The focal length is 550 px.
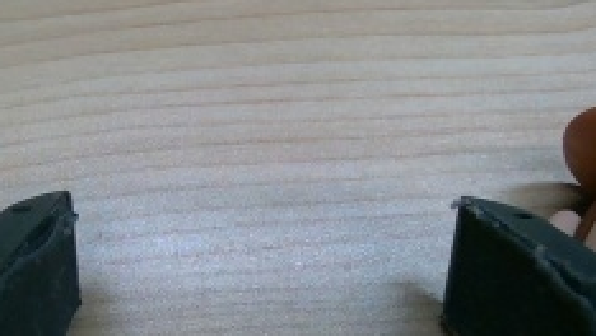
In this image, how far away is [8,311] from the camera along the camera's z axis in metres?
0.062

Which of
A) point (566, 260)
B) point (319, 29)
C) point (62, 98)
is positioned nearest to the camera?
point (566, 260)

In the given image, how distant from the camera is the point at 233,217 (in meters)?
0.112

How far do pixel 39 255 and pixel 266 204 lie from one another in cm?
5.3

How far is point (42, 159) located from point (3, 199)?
12mm

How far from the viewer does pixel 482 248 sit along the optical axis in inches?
3.40

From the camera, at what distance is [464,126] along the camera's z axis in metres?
0.134

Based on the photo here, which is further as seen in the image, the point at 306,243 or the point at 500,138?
the point at 500,138

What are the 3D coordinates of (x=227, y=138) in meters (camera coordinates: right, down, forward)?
(-0.016, -0.006, 0.123)

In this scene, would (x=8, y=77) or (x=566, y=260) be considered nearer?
(x=566, y=260)

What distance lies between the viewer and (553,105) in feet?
0.463

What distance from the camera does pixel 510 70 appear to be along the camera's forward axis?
0.146m

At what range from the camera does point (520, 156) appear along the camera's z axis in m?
0.132

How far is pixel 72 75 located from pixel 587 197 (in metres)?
0.118

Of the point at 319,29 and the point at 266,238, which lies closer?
the point at 266,238

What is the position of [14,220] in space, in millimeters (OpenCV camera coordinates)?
(-42, 8, 76)

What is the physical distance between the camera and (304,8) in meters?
0.148

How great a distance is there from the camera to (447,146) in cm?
13.0

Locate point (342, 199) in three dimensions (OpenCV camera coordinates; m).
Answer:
(0.009, 0.007, 0.119)

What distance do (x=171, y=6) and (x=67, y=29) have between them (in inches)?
1.08

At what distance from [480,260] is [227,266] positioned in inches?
1.78

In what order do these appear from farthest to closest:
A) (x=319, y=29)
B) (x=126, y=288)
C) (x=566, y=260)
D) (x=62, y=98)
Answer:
1. (x=319, y=29)
2. (x=62, y=98)
3. (x=126, y=288)
4. (x=566, y=260)

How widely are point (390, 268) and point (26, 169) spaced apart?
0.078 meters
